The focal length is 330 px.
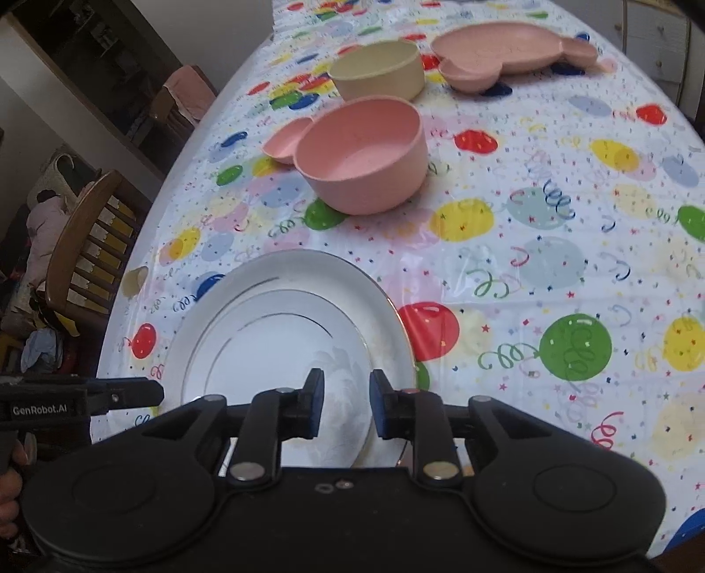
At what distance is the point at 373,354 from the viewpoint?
202 mm

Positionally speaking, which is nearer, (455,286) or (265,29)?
(455,286)

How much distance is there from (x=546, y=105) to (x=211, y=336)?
39.9 cm

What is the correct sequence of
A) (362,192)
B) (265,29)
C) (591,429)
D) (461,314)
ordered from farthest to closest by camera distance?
(265,29)
(362,192)
(461,314)
(591,429)

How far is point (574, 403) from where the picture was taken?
15.5 cm

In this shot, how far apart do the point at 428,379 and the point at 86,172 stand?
2.210 m

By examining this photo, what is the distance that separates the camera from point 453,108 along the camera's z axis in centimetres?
29.4

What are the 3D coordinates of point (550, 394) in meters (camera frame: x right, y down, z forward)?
(0.123, 0.056, 0.164)

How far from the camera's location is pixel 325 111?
377 millimetres

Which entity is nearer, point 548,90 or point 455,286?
point 455,286

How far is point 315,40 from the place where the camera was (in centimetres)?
54.3

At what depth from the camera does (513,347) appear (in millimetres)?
184

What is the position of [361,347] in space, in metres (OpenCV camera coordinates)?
(0.010, 0.030, 0.210)

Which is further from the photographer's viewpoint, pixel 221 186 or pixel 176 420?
pixel 221 186

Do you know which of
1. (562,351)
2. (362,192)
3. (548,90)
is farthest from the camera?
(548,90)

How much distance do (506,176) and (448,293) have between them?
0.121 meters

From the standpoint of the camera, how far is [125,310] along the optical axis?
0.360 m

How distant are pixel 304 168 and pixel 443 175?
119mm

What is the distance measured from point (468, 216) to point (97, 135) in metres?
2.305

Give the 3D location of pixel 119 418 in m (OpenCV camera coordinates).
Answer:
(-0.249, 0.129, 0.280)

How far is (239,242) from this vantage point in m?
0.321

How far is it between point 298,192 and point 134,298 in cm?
24.6

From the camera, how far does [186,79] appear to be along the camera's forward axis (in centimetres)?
92.8
